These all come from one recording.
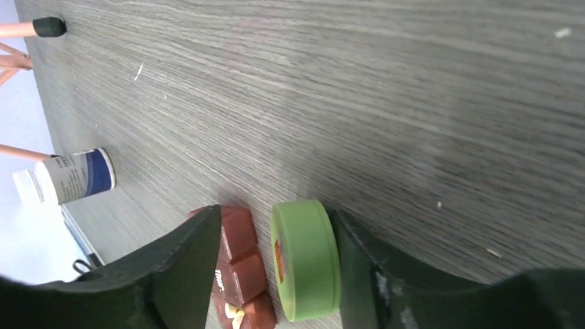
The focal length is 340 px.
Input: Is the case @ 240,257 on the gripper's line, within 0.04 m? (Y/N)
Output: N
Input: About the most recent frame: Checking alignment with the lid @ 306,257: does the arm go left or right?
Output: right
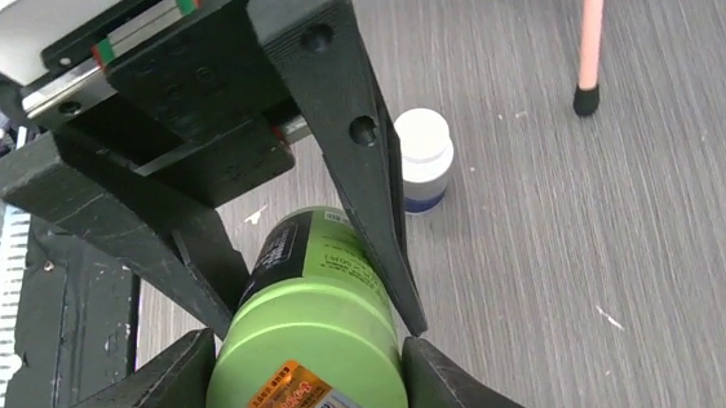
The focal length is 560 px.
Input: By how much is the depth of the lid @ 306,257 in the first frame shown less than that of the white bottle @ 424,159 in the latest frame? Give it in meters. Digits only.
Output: 0.263
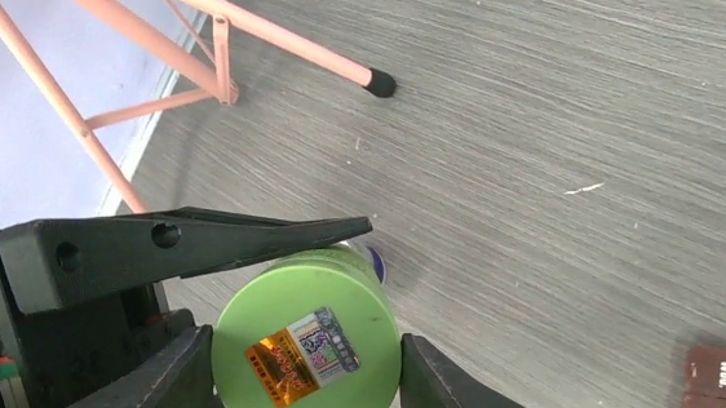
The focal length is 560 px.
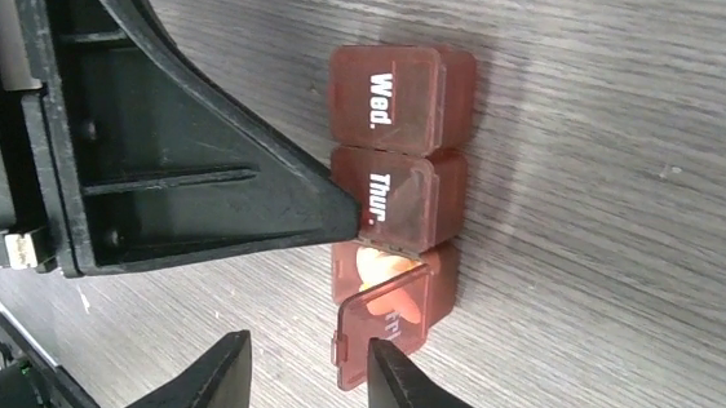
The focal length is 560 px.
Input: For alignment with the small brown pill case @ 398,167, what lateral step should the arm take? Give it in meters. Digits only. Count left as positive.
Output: -0.026
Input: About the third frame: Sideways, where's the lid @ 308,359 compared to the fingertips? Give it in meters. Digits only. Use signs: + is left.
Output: -0.001
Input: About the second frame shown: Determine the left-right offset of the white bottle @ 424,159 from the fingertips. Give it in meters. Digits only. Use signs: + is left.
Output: -0.078
